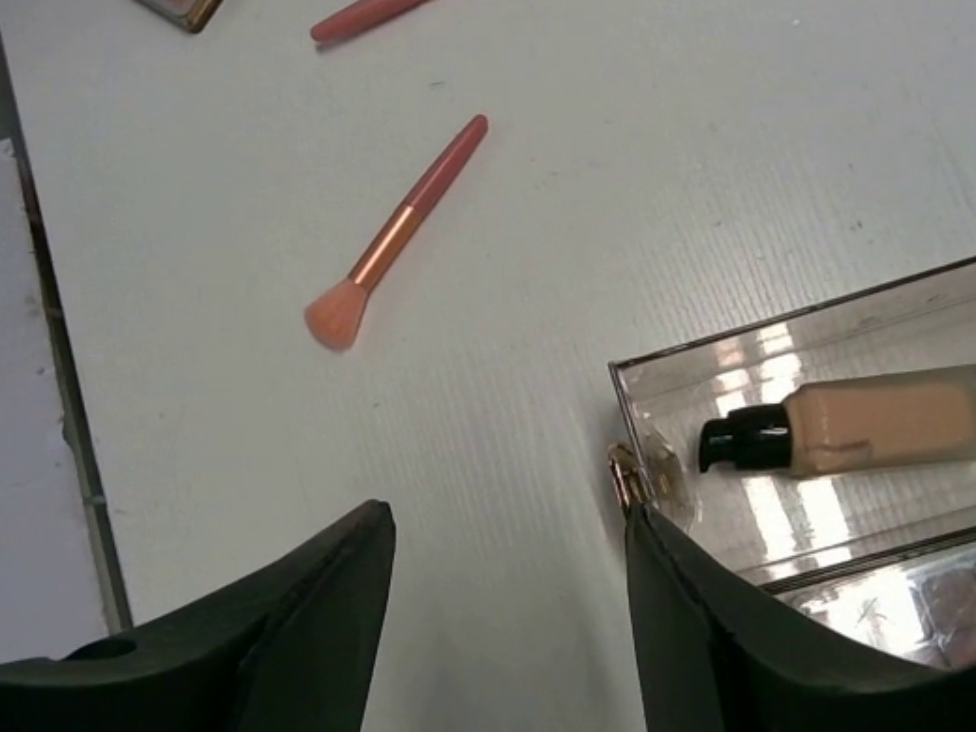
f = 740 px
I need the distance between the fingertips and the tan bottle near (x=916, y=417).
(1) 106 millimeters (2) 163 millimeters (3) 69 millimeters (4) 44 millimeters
(2)

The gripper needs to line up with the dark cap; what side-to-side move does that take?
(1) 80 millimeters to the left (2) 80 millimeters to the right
(2)

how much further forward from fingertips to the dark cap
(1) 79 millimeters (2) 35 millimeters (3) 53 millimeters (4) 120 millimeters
(1)

